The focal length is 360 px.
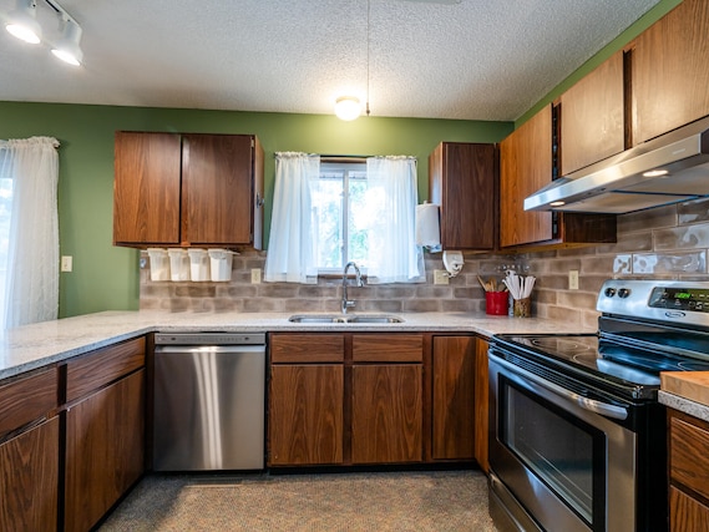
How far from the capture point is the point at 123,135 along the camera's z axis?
2.32 m

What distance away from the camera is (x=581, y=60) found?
2.13 metres

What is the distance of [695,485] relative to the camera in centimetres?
86

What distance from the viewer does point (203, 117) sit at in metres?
2.71

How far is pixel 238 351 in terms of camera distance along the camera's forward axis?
2030 millimetres

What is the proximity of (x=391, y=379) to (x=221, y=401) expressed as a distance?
97cm

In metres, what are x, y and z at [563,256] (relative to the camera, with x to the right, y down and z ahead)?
(1.29, -0.06, 2.28)

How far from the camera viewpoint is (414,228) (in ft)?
8.94

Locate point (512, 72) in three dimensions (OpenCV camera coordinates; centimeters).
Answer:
(96, -118, 225)

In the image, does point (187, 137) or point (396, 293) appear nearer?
point (187, 137)

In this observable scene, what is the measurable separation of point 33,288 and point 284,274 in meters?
1.74

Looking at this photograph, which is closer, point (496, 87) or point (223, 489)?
point (223, 489)

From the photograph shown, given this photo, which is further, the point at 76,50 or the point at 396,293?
the point at 396,293

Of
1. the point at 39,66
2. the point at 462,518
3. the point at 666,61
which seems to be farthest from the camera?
the point at 39,66

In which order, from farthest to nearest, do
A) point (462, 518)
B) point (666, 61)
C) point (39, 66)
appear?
1. point (39, 66)
2. point (462, 518)
3. point (666, 61)

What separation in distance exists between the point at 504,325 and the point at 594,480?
1023 millimetres

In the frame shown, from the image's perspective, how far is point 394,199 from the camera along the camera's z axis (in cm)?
273

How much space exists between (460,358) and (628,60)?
157 cm

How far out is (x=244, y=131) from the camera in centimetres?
275

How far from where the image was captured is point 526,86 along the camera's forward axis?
7.94ft

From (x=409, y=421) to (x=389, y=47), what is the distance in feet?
6.86

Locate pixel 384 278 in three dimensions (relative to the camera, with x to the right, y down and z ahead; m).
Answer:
(0.22, 0.09, 2.68)

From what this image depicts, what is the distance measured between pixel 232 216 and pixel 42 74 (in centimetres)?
147
